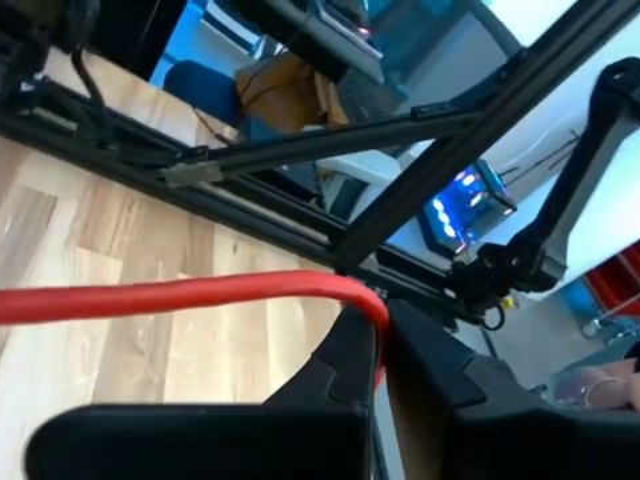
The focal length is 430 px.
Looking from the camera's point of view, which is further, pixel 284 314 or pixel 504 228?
pixel 504 228

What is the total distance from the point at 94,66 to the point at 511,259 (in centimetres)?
55.7

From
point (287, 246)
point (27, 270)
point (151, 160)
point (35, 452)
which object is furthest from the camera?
point (287, 246)

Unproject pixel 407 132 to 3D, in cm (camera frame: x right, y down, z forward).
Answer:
(7.9, -9.6, 38.7)

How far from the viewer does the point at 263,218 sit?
1.493 feet

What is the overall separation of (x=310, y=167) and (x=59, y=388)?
0.391m

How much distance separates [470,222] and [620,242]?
1118 millimetres

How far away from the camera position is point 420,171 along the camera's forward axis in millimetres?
429

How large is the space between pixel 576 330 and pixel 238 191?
387.5 centimetres

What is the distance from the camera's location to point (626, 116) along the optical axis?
1.762ft

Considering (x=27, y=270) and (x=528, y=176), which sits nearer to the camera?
(x=27, y=270)

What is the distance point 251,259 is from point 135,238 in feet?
0.371

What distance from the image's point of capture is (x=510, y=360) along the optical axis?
7.956 feet

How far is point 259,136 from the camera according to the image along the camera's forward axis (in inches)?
20.73

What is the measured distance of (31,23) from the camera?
297 millimetres

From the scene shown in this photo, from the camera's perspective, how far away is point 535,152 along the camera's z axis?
9.359ft

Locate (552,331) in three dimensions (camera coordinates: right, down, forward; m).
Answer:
(1.733, 0.681, 3.152)

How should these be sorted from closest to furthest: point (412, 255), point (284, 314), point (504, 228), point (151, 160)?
point (151, 160), point (284, 314), point (412, 255), point (504, 228)

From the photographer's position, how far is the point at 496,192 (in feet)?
8.305

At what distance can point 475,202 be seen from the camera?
2625 mm

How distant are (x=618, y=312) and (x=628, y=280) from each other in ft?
0.842

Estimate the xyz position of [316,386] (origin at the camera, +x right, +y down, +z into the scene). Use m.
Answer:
(0.000, 0.021, 0.062)

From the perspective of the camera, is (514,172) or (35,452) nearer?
(35,452)
